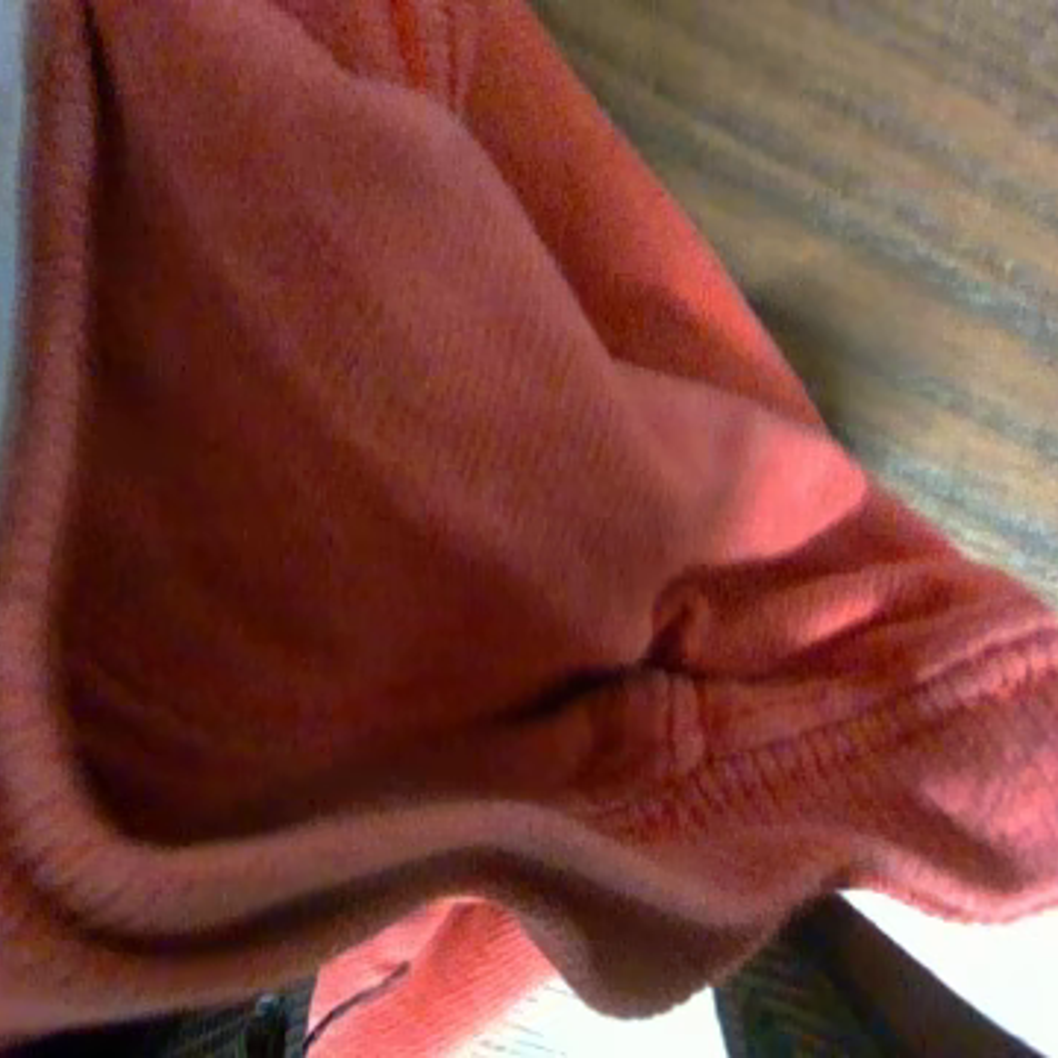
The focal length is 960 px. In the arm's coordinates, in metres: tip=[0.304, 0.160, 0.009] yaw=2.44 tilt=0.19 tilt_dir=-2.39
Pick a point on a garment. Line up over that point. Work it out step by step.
Garment: pixel (471, 671)
Going straight down, the gripper lands at: (510, 876)
Error right in the picture: about -0.003 m
Error up in the picture: about 0.019 m
Picture right, in the arm's axes = (cos(yaw), sin(yaw)) = (cos(2.44), sin(2.44)) = (-0.764, 0.645)
Picture up, in the arm's axes = (-sin(yaw), cos(yaw)) = (-0.645, -0.764)
Move = error right * picture right + error up * picture up = -0.003 * (-0.764, 0.645) + 0.019 * (-0.645, -0.764) = (-0.010, -0.016) m
Target = tip + move = (0.304, 0.160) + (-0.010, -0.016) = (0.294, 0.144) m
Length of the move = sqrt((-0.010)^2 + (-0.016)^2) = 0.019 m
Lined up before moving (within 0.02 m)? 0.019 < 0.02, so yes
